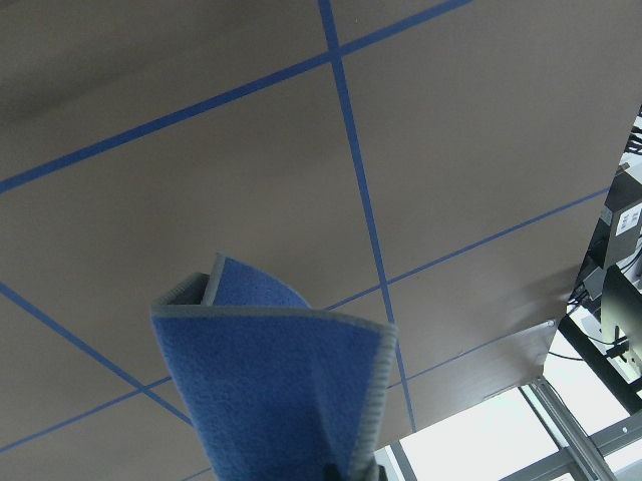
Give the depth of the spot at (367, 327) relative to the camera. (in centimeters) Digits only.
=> 16.7
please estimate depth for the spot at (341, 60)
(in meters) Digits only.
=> 0.431
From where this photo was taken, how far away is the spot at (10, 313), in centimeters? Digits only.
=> 50.8
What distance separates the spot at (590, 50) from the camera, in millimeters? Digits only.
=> 528
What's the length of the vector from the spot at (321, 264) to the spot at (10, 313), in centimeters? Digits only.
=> 36.7
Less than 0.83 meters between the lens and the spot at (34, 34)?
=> Yes.
